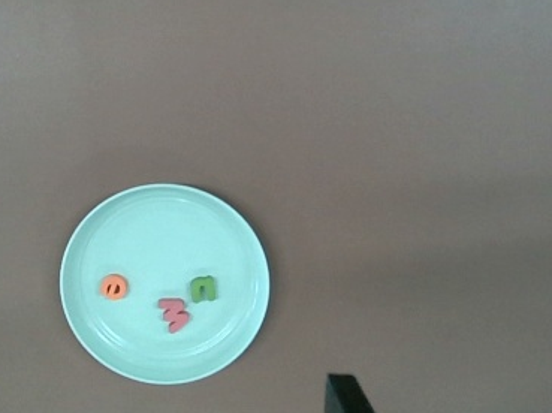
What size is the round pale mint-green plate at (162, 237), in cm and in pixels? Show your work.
Physical size ≈ 19.8 cm
Edge pixels: (60, 284), (268, 284)
Size in the image = 268 − 60 = 208 px
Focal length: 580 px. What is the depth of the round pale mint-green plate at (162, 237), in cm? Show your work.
Depth = focal length × physical size ÷ size in the image = 580 × 19.8 ÷ 208 = 55.2 cm
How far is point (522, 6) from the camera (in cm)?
52.1
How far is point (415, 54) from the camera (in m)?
0.530
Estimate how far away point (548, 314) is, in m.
0.562
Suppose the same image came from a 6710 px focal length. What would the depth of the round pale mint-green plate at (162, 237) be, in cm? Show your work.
Depth = focal length × physical size ÷ size in the image = 6710 × 19.8 ÷ 208 = 638.7 cm
